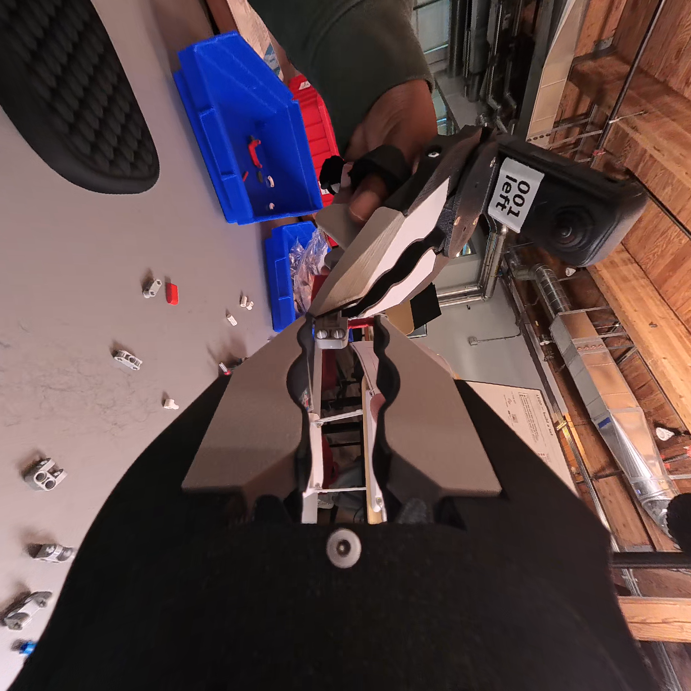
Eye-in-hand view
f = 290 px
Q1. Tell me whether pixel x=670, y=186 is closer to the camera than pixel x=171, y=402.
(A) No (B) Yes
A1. A

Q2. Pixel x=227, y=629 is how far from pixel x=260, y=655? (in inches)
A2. 0.2 inches

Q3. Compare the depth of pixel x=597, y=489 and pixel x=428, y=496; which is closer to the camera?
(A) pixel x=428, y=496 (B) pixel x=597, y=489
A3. A

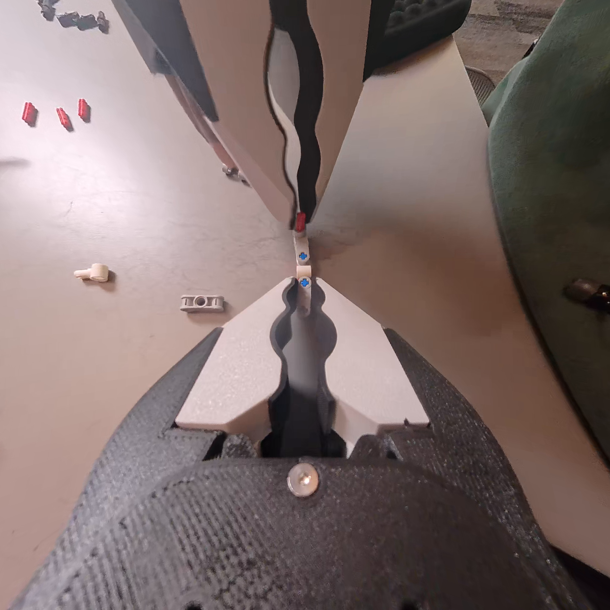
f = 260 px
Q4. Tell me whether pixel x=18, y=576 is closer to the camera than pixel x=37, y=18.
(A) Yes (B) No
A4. A

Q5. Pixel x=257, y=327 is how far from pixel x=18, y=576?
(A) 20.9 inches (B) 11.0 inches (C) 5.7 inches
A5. C

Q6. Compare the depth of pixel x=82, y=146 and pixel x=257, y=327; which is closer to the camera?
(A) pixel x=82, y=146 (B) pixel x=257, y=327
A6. B

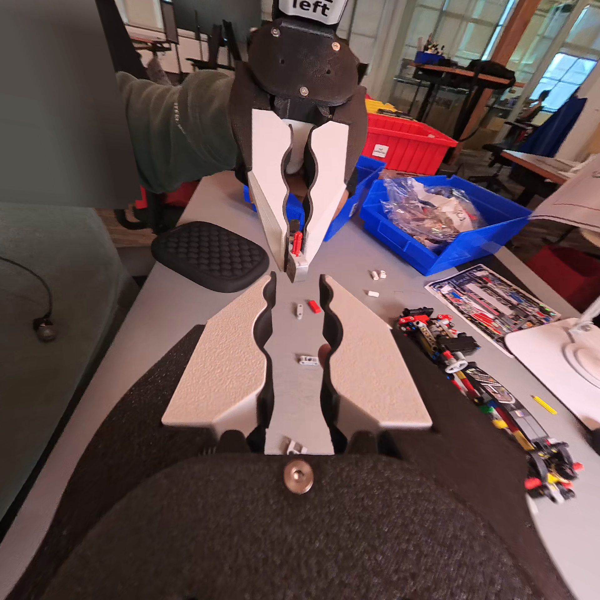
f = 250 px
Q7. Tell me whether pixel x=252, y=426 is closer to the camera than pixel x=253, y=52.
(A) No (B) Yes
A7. B

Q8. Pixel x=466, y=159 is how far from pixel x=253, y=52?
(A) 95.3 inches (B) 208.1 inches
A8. B

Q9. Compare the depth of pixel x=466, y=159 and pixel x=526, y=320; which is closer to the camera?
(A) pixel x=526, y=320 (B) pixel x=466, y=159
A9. A

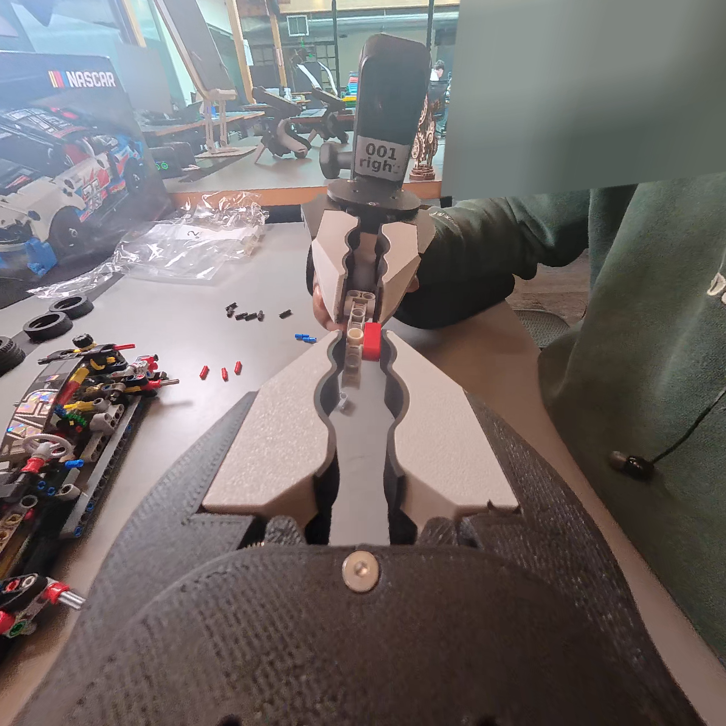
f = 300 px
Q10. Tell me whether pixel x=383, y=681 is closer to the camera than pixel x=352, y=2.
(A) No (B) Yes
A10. B

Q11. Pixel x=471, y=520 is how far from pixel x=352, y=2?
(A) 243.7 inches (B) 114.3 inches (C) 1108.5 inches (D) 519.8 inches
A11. A

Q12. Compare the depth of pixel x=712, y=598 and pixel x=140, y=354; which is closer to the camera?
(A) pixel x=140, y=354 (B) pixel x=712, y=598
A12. B

